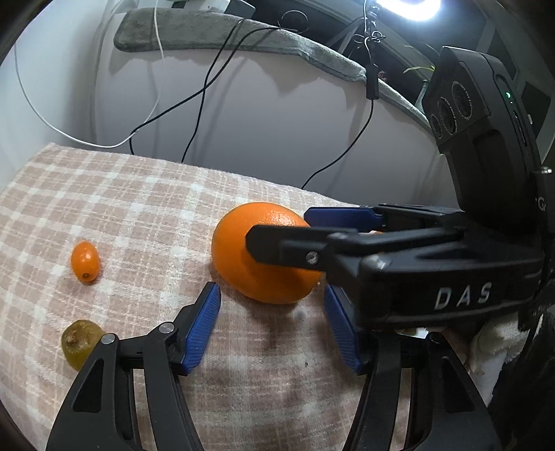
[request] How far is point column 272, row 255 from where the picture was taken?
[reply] Around 0.101 meters.
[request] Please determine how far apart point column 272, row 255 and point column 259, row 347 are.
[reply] Around 0.072 meters.
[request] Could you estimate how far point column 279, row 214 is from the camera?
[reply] Around 0.128 meters.
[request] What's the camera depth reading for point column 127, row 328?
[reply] Around 0.101 meters.
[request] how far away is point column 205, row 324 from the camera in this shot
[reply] Around 0.088 meters.
